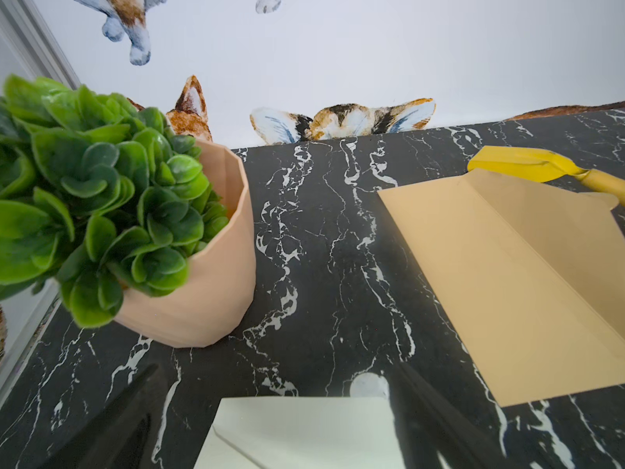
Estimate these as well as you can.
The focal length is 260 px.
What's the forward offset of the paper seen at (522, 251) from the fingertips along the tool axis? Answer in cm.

15.2 cm

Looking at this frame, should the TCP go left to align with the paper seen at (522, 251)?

Nope

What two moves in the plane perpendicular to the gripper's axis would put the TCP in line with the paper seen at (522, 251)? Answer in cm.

23.3 cm to the right, 4.3 cm down

